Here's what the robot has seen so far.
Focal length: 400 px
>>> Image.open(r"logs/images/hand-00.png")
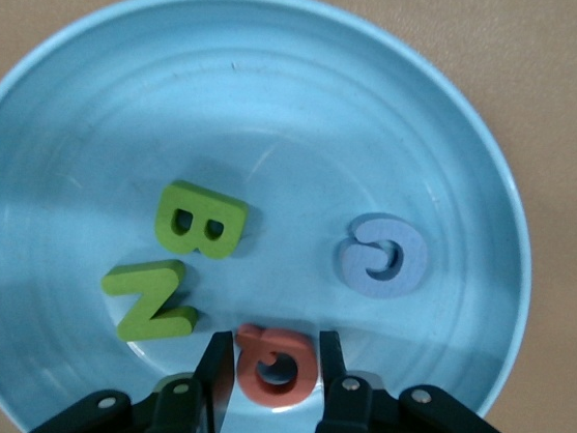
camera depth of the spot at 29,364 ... 6.3in
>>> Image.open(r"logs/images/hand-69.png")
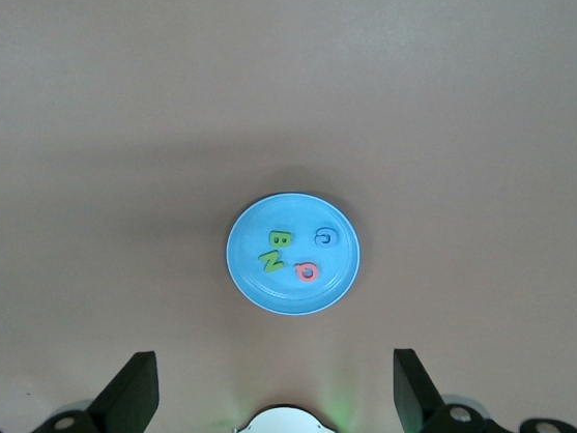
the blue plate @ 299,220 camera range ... 23.5in
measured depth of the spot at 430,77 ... 20.7in
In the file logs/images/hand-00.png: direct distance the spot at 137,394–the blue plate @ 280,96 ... 5.3in
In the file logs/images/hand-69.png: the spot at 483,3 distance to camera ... 19.4in
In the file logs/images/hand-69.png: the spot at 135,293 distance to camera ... 25.9in
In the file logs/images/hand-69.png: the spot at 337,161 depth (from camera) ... 22.4in
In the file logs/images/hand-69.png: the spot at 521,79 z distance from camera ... 20.4in
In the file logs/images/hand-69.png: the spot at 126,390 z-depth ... 4.9in
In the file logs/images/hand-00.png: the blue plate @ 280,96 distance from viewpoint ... 5.3in
